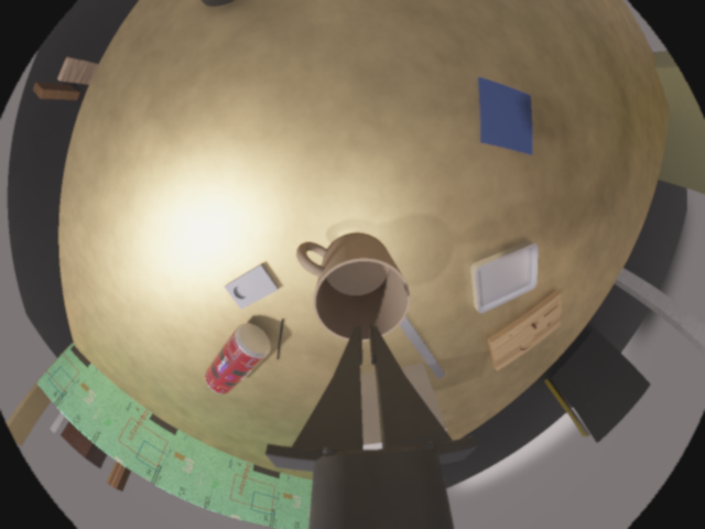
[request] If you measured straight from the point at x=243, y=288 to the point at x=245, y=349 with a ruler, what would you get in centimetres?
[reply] ~8cm.
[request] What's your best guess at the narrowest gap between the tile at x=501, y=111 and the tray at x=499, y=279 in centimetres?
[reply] ~12cm.
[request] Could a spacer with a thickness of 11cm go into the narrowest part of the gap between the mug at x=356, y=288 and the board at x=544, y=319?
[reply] Yes.
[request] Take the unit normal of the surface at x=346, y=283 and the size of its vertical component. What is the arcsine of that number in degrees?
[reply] ~90 degrees.
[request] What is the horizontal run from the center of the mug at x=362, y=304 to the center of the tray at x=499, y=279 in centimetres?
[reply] ~21cm.
